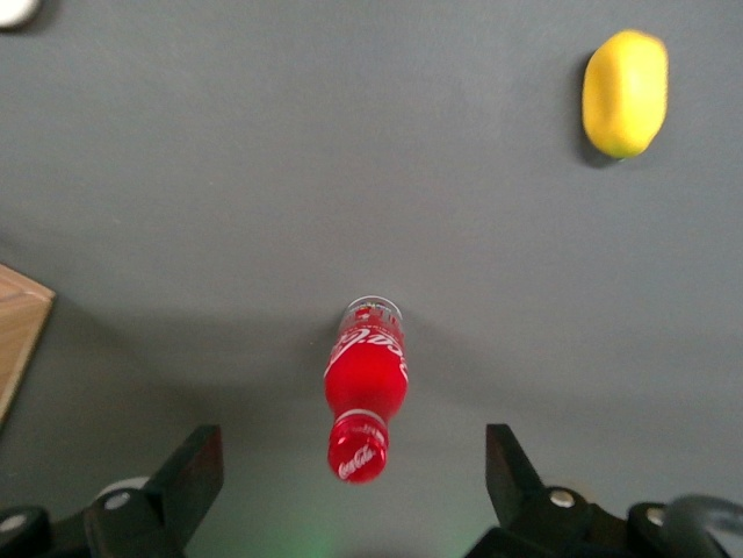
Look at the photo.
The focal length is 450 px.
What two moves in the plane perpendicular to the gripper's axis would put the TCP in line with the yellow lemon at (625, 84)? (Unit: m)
0.173 m right, then 0.164 m up.
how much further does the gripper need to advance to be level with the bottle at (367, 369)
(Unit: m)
0.080 m.
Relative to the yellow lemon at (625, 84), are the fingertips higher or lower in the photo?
Lower.
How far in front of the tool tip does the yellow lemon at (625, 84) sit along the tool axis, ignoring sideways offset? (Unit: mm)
162 mm.
